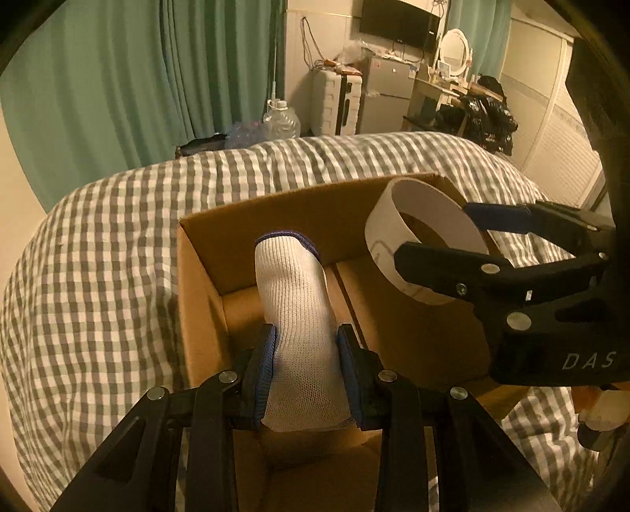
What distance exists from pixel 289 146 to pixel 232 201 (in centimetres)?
12.4

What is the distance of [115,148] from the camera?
767 mm

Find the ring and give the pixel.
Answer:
(385, 238)

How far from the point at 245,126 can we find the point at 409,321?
1.911m

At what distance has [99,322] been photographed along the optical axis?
0.546ft

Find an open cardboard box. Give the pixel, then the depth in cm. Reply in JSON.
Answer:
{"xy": [205, 299], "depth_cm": 16.5}

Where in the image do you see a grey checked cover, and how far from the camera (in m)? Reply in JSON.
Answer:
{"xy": [99, 256], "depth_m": 0.181}

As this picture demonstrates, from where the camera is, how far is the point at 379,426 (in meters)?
0.060

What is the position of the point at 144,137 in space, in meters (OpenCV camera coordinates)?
(-0.945, -0.768, 1.045)

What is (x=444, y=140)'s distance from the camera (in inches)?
11.62

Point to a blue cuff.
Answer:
(306, 242)

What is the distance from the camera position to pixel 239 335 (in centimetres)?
21.3

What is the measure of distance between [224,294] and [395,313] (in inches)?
6.73

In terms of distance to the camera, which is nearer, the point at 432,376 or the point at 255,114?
the point at 432,376

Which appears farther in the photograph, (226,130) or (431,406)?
(226,130)

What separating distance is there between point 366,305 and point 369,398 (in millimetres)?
170

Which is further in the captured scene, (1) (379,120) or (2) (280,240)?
(1) (379,120)

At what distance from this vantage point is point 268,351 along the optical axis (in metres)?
0.094

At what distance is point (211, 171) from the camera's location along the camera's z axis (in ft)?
0.861

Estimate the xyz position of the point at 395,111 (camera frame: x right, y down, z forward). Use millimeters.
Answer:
(717, -1244, 1539)

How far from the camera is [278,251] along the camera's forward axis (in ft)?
0.438
